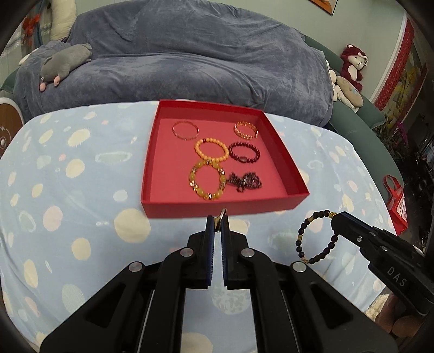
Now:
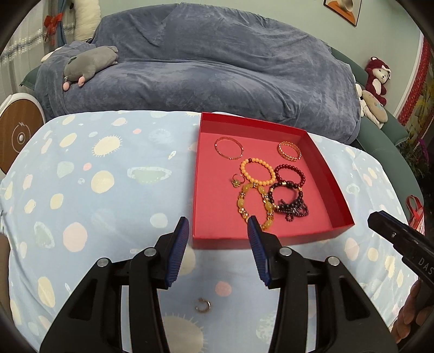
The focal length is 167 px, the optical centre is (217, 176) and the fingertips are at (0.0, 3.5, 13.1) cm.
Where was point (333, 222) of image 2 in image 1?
[288, 192]
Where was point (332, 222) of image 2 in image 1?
[287, 192]
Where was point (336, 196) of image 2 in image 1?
[290, 169]
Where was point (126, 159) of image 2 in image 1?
[94, 147]
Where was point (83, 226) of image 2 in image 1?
[59, 208]
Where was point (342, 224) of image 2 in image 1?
[296, 194]
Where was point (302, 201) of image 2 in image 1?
[255, 174]
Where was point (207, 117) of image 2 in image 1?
[165, 104]
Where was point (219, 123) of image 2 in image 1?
[177, 109]
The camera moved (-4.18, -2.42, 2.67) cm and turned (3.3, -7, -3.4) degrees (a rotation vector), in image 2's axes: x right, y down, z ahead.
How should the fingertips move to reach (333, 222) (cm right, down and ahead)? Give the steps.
In image 1: (288, 192)
Lens distortion: too large to triangulate
Estimated depth ≈ 23.2 cm
Right of the camera ≈ 20.3 cm
Down from the camera ≈ 8.0 cm
From the fingertips = (right, down, depth) - fingertips = (20.3, 8.0, 23.2) - (0.0, 3.5, 13.1) = (20.3, 4.5, 10.1) cm
Between the fingers? no
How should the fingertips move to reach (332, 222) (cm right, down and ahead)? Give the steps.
In image 1: (287, 192)
Lens distortion: too large to triangulate
Estimated depth ≈ 23.5 cm
Right of the camera ≈ 20.3 cm
Down from the camera ≈ 8.1 cm
From the fingertips = (right, down, depth) - fingertips = (20.3, 8.1, 23.5) - (0.0, 3.5, 13.1) = (20.3, 4.6, 10.4) cm
Between the fingers? no
